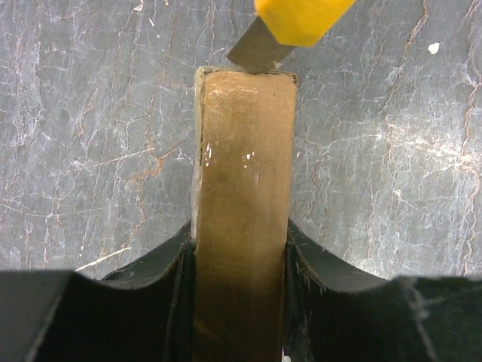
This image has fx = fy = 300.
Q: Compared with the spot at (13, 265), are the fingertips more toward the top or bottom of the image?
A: Top.
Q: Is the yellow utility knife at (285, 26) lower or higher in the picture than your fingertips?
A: Higher.
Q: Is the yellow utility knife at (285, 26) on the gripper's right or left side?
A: Right.
